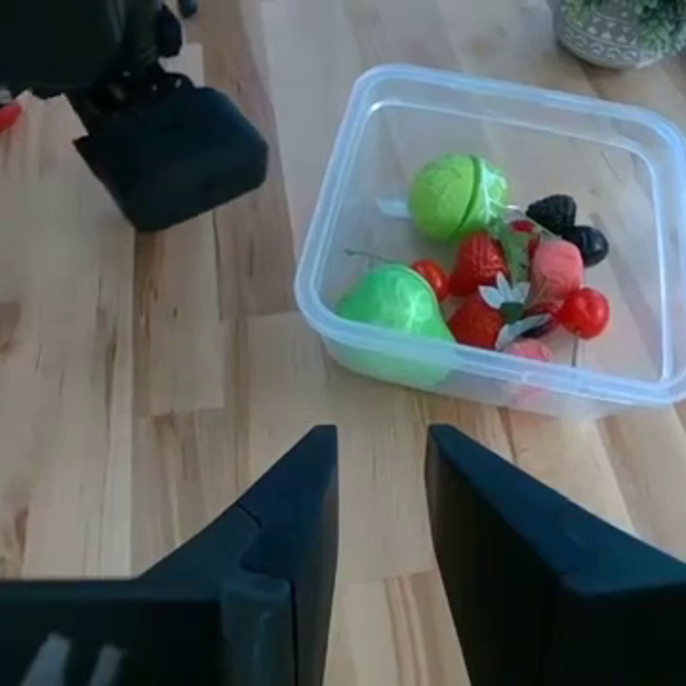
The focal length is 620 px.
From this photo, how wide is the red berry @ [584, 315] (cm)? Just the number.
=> 2.3
